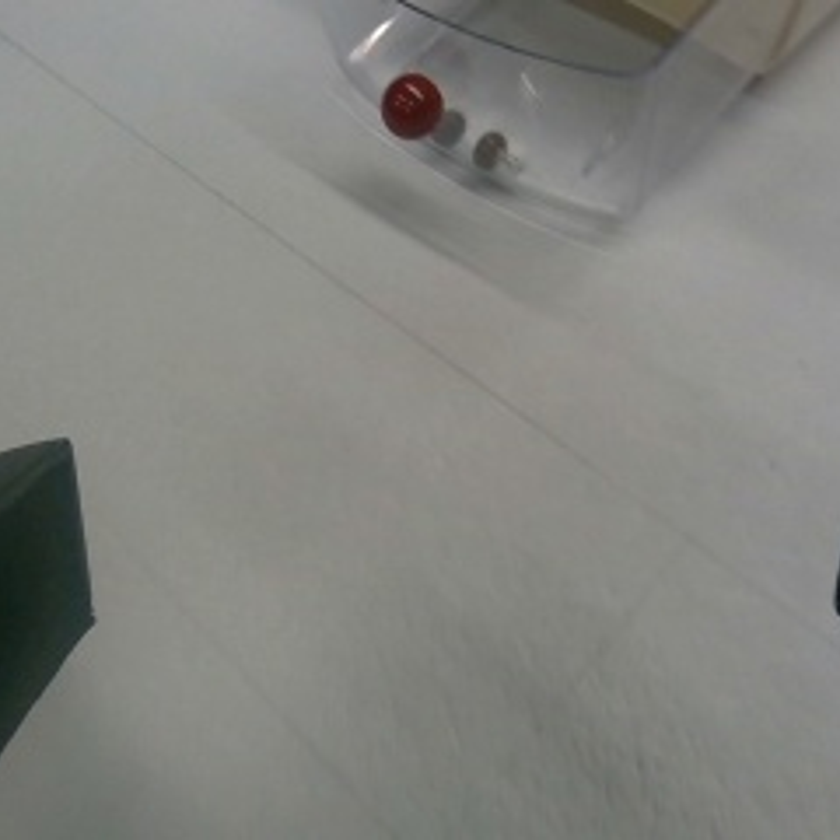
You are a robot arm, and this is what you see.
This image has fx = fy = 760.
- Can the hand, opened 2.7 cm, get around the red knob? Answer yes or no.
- Yes
